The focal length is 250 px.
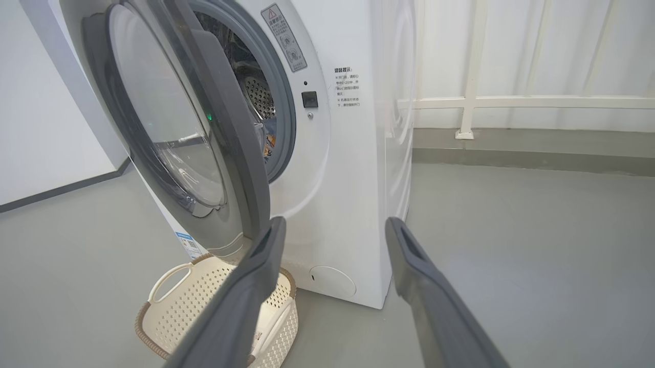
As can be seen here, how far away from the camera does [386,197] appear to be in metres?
0.397

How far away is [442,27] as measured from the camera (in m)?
0.832

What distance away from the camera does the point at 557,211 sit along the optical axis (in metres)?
0.661

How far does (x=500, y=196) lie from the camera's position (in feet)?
2.451

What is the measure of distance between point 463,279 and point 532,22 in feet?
2.725

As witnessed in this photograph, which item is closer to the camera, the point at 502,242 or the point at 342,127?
the point at 342,127

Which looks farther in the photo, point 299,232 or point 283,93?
point 299,232

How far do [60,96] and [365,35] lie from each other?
4.848 ft

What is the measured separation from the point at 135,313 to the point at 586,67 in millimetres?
1496

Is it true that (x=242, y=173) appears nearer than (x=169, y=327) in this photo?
Yes

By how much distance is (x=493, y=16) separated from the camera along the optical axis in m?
0.777

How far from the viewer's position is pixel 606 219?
0.608 meters

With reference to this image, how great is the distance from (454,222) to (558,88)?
63.0 centimetres

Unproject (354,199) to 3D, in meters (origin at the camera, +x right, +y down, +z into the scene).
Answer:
(0.040, 0.024, 0.367)

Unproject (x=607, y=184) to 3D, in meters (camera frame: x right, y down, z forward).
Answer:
(0.847, 0.003, 0.713)

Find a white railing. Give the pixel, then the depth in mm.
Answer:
[511,102], 857 mm

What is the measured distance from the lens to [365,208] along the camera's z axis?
36.7cm

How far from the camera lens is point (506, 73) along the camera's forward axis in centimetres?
84.4
